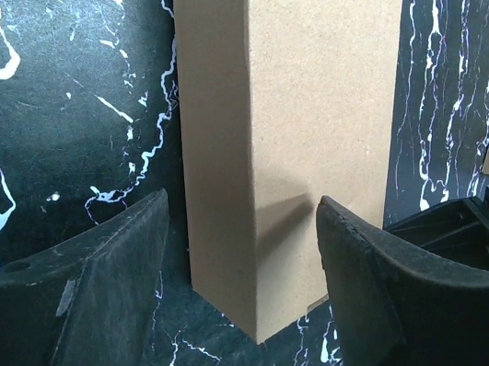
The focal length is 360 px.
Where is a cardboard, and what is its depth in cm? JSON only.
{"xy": [286, 19], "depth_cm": 12.3}
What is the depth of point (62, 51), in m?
0.13
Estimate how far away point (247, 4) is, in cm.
11.4
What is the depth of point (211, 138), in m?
0.14
